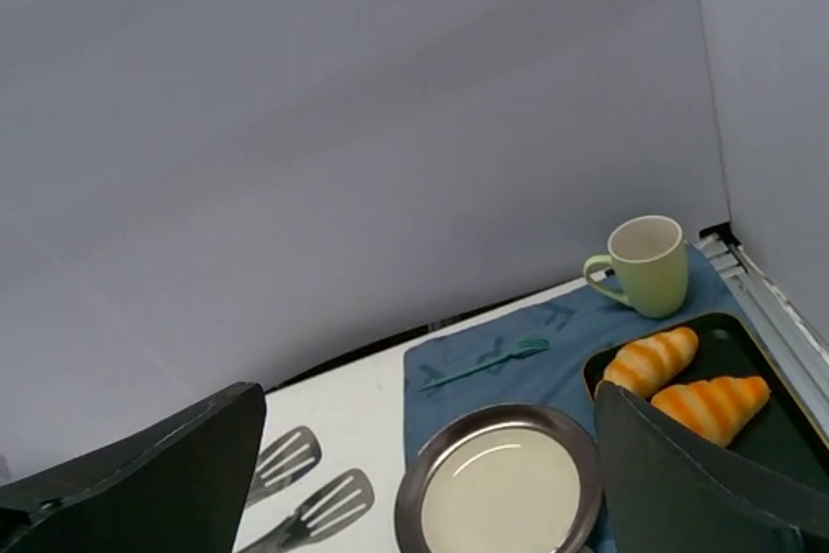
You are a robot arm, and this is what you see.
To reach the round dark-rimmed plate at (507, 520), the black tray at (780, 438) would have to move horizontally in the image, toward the left.
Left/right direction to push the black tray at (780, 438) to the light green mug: left.
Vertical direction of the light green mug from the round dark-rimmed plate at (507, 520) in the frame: up
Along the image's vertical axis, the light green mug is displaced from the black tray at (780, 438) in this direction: up.
